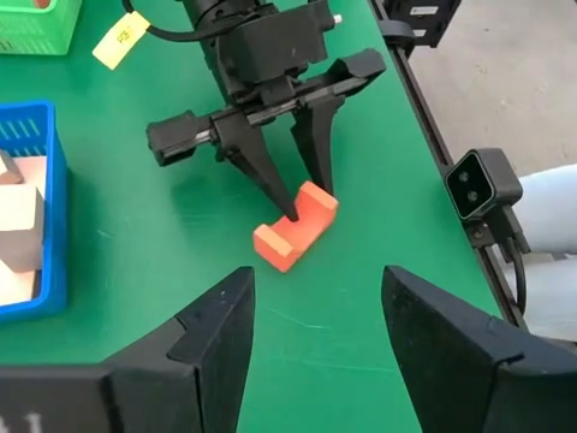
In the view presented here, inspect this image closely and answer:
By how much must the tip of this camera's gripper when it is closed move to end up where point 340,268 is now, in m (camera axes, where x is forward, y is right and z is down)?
(0.189, 0.031, 0.020)

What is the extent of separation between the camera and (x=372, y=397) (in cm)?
25.9

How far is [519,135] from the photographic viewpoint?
1.46 metres

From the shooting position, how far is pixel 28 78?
0.35 meters

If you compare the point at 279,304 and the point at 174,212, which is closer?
the point at 279,304

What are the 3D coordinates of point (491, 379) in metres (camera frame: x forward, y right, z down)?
(0.060, 0.031, 0.025)

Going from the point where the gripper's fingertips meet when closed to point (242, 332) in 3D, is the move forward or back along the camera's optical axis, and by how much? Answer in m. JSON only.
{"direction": "back", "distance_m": 0.025}

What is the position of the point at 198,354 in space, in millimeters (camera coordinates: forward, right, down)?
(60, -14, 21)

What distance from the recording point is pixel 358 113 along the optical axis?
369mm

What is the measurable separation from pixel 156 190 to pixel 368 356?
205 mm

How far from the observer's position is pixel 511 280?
0.31 metres

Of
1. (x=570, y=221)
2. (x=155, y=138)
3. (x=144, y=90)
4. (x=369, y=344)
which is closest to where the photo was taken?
(x=155, y=138)

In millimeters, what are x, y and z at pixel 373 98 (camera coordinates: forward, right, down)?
(379, 82, -115)

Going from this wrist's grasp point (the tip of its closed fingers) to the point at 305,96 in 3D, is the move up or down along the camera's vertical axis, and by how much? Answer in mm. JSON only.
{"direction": "up", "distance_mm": 108}

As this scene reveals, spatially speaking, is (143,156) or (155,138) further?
(143,156)

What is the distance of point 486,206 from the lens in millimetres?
303

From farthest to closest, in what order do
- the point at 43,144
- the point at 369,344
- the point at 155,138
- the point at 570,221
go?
the point at 570,221, the point at 43,144, the point at 369,344, the point at 155,138

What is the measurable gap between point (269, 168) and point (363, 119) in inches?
5.25

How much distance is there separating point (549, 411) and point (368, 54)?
0.28 m

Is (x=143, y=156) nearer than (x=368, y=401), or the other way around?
(x=368, y=401)

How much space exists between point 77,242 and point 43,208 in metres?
0.05

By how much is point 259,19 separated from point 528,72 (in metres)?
1.80

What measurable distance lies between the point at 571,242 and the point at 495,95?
1.08m

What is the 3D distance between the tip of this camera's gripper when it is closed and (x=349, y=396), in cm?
18.2

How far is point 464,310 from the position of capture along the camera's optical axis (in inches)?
3.01

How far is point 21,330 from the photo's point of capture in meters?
0.26

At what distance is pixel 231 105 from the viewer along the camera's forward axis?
27.6cm
